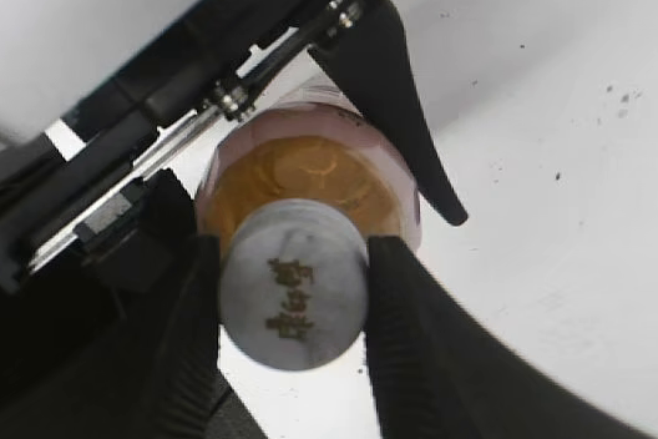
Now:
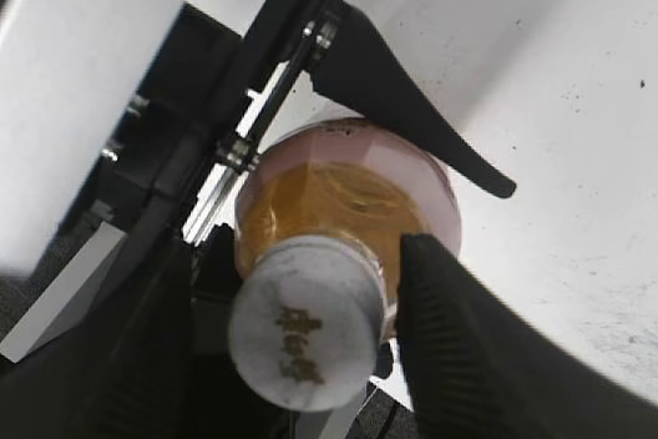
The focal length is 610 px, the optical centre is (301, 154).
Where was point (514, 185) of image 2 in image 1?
[466, 216]
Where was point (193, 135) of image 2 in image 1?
[203, 64]
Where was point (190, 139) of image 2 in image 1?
[198, 67]
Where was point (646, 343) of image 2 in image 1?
hidden
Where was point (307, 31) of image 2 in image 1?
[333, 5]
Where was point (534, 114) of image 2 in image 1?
[465, 164]
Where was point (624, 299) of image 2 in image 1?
hidden
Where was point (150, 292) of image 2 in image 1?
on the gripper
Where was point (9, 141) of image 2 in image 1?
out of view
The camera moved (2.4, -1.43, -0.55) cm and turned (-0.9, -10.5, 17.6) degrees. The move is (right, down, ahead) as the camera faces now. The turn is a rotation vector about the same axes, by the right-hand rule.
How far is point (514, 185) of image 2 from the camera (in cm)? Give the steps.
Same point in image 1: (466, 216)
Lens distortion: small
With the camera's turn undone = (466, 216) rotated by (0.9, 10.5, -17.6) degrees = (602, 136)
Disparity in x = 602 - 514 = 88 px
Pixels from centre = 602 - 301 = 301 px
Depth = (focal length · move right - pixels from centre · move ahead) / disparity = (610 · 2.4 - 301 · (-0.55)) / 88 = (1464 - (-165.55)) / 88 = 1629.55 / 88 = 18.5 cm
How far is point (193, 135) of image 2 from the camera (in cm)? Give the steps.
Same point in image 1: (203, 64)
Lens distortion: small
With the camera's turn undone = (203, 64) rotated by (0.9, 10.5, -17.6) degrees = (290, 72)
Disparity in x = 290 - 193 = 97 px
Pixels from centre = 290 - 301 = -11 px
Depth = (focal length · move right - pixels from centre · move ahead) / disparity = (610 · 2.4 - (-11) · (-0.55)) / 97 = (1464 - 6.05) / 97 = 1457.95 / 97 = 15.0 cm
